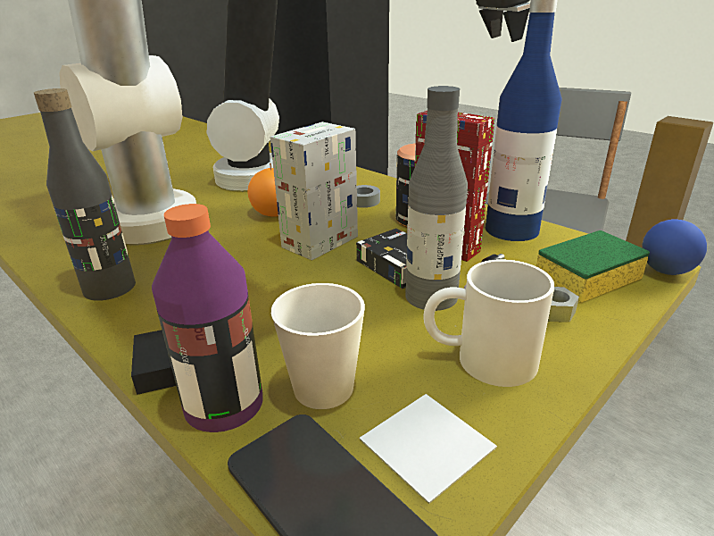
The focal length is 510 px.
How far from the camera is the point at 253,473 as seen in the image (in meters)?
0.377

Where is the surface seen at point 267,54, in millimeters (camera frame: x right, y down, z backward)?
(-145, -346, -832)

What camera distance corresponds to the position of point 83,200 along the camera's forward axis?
54.6 cm

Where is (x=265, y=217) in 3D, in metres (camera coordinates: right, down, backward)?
(-0.143, -0.079, -0.806)

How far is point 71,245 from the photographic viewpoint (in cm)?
57.1

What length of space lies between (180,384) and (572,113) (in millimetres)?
1871

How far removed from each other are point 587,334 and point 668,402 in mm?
1417

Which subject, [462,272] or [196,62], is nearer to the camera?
[462,272]

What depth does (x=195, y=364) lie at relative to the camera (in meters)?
0.388

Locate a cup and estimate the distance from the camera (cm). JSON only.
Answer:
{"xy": [321, 353], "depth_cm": 40.2}

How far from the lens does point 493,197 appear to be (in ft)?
2.332

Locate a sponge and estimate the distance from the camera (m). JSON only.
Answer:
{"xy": [593, 263], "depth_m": 0.578}

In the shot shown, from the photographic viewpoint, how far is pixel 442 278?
55.0 cm

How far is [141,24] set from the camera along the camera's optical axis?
638mm

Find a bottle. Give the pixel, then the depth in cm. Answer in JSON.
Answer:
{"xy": [436, 205], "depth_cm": 50.9}

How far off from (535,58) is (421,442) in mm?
473

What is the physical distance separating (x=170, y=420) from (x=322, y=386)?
13.4 centimetres

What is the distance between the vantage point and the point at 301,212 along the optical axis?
0.653 meters

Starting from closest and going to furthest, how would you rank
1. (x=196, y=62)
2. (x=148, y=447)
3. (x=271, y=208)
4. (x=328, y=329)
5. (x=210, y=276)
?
(x=210, y=276) → (x=328, y=329) → (x=271, y=208) → (x=148, y=447) → (x=196, y=62)

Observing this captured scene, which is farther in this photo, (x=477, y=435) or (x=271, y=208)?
(x=271, y=208)
